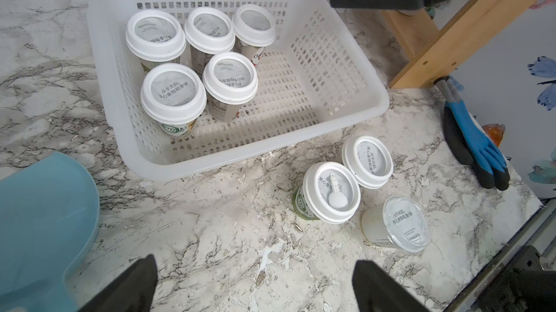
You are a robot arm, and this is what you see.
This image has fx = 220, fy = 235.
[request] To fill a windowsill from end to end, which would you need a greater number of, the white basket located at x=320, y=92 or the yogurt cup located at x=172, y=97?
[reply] the yogurt cup
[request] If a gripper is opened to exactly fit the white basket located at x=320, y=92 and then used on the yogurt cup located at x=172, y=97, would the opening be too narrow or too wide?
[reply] too wide
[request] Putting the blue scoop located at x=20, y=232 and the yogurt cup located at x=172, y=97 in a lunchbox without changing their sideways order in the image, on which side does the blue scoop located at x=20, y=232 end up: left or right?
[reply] left
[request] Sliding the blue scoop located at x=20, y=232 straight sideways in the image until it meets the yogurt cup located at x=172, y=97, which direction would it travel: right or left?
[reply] right
